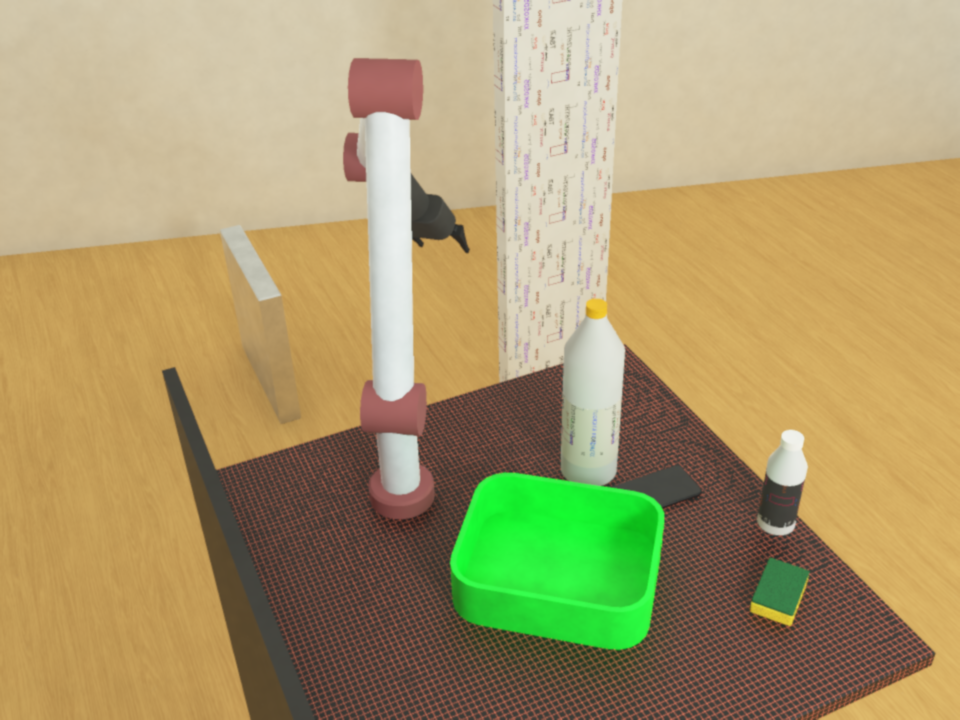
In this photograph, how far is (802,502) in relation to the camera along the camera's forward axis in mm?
2790

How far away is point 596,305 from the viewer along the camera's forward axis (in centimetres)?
149.8

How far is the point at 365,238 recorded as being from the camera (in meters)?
3.954

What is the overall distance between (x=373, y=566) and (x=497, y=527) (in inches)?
7.58

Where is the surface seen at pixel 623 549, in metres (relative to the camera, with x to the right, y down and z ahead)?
(0.208, 0.274, 1.540)

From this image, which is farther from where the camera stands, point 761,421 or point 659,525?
point 761,421

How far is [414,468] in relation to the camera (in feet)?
5.198

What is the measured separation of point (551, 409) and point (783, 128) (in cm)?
275.4

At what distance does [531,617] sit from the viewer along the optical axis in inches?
55.29

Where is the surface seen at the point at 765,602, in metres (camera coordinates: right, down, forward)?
(0.382, 0.325, 1.427)

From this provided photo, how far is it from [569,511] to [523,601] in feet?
0.733

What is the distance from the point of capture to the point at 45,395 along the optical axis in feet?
10.621

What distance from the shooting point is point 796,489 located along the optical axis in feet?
4.948

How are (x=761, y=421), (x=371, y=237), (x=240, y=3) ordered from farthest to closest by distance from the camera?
(x=240, y=3)
(x=761, y=421)
(x=371, y=237)

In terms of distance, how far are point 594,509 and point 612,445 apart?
10.9 centimetres

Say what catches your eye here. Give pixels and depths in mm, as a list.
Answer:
- sponge [779,591]: 1441 mm
- bottle [783,485]: 1503 mm

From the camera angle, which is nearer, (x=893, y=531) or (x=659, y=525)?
(x=659, y=525)

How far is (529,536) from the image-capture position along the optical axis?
156.6 centimetres
